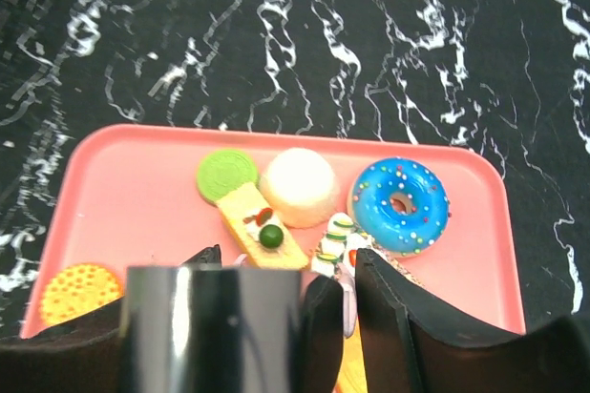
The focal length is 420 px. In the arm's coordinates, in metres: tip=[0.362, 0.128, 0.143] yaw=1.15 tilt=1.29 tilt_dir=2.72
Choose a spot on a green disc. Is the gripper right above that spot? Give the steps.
Green disc: at (226, 171)
Going straight down, the gripper lands at: (286, 315)
Gap right in the image: about -0.043 m
Gap up in the image: about 0.098 m
Image right, in the arm's axes = (cos(yaw), sin(yaw)) = (cos(1.15), sin(1.15)) = (0.408, 0.913)
Image up, in the arm's axes = (-sin(yaw), cos(yaw)) = (-0.913, 0.408)
Move = gap right * image right + gap up * image up = -0.043 * (0.408, 0.913) + 0.098 * (-0.913, 0.408) = (-0.107, 0.001) m
New position = tip + move = (0.362, 0.128) + (-0.107, 0.001) = (0.255, 0.129) m
Distance to move = sqrt((-0.107)^2 + 0.001^2) = 0.107 m
Lined up (within 0.02 m)? 0.107 >= 0.02, so no
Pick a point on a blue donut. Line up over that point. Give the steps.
Blue donut: at (406, 233)
Going straight down, the gripper lands at: (286, 315)
Gap right in the image: about 0.075 m
Gap up in the image: about 0.047 m
Image right, in the arm's axes = (cos(yaw), sin(yaw)) = (cos(1.15), sin(1.15)) = (0.408, 0.913)
Image up, in the arm's axes = (-sin(yaw), cos(yaw)) = (-0.913, 0.408)
Move = gap right * image right + gap up * image up = 0.075 * (0.408, 0.913) + 0.047 * (-0.913, 0.408) = (-0.012, 0.088) m
New position = tip + move = (0.362, 0.128) + (-0.012, 0.088) = (0.350, 0.216) m
Distance to move = sqrt((-0.012)^2 + 0.088^2) = 0.089 m
Already lined up (within 0.02 m)? 0.089 >= 0.02, so no
